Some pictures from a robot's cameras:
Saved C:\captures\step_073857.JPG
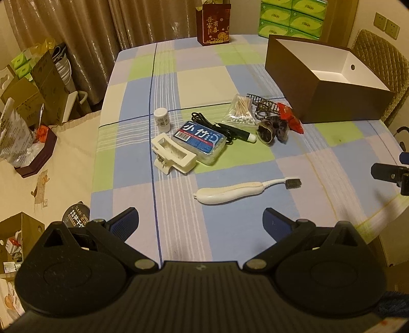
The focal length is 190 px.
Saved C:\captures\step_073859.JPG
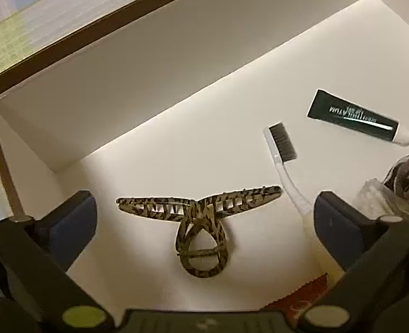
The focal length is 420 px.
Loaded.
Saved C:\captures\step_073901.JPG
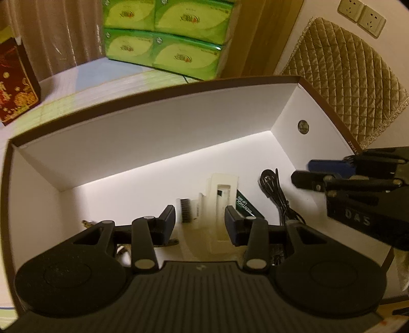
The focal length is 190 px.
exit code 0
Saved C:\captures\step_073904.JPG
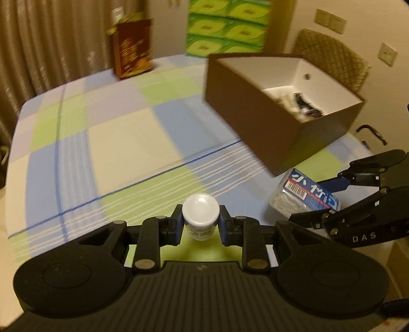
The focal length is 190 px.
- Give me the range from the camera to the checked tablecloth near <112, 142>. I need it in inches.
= 12.5
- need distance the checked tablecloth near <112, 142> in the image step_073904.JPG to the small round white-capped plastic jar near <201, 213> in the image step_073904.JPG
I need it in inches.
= 10.2
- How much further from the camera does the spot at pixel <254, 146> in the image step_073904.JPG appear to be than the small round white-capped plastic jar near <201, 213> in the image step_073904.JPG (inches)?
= 7.7
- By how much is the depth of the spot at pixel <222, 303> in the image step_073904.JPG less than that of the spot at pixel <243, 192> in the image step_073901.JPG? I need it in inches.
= 7.7
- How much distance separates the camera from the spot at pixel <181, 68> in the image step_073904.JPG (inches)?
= 21.0
